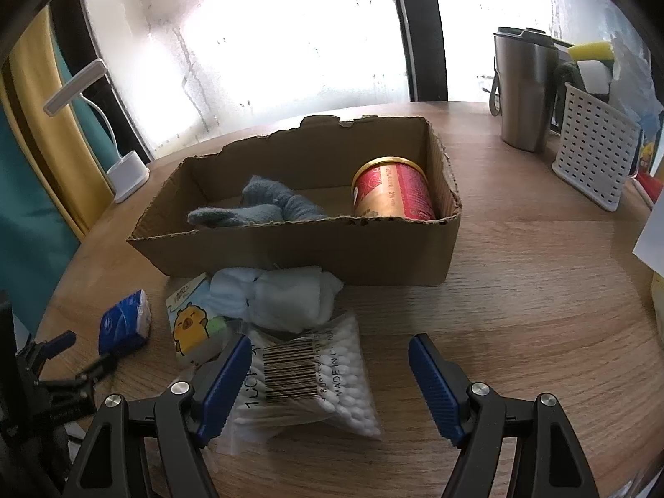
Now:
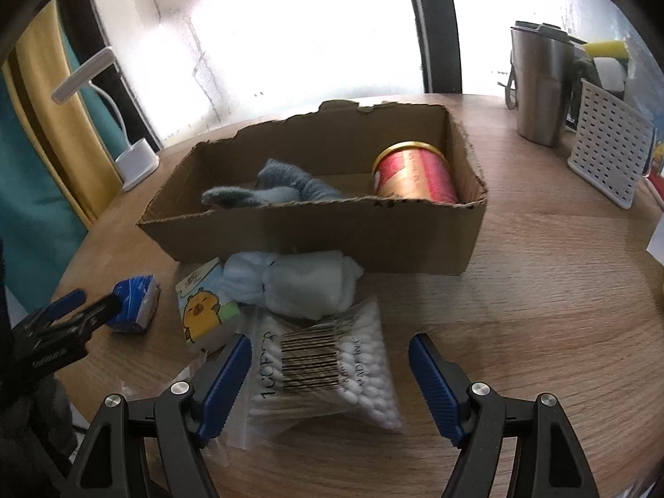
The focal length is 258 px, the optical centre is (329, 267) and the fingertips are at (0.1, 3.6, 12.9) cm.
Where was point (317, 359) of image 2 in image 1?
[297, 371]
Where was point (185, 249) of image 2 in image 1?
[174, 264]
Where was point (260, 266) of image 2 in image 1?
[244, 282]
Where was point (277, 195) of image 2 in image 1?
[259, 213]
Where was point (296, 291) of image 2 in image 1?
[278, 306]
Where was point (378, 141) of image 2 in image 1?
[358, 156]
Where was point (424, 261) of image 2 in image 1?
[401, 274]
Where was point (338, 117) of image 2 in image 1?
[320, 132]
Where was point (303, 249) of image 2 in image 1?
[285, 265]
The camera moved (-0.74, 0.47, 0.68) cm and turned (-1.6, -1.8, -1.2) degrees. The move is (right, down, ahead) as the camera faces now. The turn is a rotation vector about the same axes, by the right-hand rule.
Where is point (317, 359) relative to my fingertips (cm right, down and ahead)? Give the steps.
In image 1: (297, 371)
Lens distortion: too large to triangulate
Depth ≈ 11.4 cm
Right of the camera ≈ -0.6 cm
Down from the camera ≈ 4.3 cm
From the fingertips = (right, down, depth) − fingertips = (-0.6, 4.3, 11.4) − (0.1, 3.6, 12.9) = (-0.7, 0.7, -1.5) cm
Would closing now pinch that exact spot? yes
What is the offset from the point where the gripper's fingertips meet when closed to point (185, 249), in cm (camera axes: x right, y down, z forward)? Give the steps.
In image 1: (174, 264)
Lens distortion: too large to triangulate
Depth ≈ 19.8 cm
Right of the camera ≈ -12.5 cm
Down from the camera ≈ -1.6 cm
From the fingertips = (right, down, depth) − fingertips = (-12.5, -1.6, 19.8) − (0.1, 3.6, 12.9) = (-12.6, -5.2, 6.9) cm
Would closing now pinch that exact spot? no
